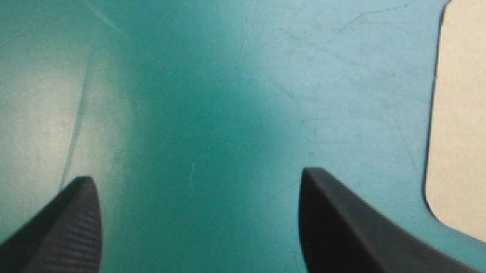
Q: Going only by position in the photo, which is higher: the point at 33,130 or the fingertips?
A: the point at 33,130
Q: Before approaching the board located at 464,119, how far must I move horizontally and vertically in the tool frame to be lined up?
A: 14.2 cm to the right and 3.0 cm down
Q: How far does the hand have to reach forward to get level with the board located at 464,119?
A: 11.8 cm
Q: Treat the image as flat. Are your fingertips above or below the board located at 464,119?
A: below
